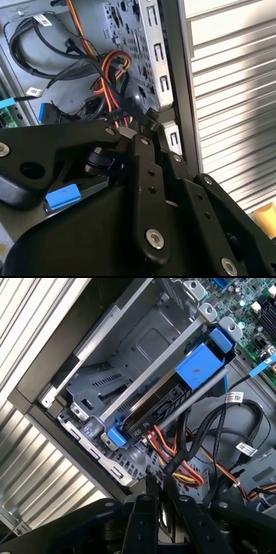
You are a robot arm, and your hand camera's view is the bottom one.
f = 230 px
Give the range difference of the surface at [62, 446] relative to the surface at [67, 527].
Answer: Just about 9.8 cm.
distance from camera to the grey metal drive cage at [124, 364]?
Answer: 33.1 cm from the camera.
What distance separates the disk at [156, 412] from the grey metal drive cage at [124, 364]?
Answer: Best guess: 17.1 cm.
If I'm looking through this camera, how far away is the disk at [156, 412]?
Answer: Close to 18.0 cm.
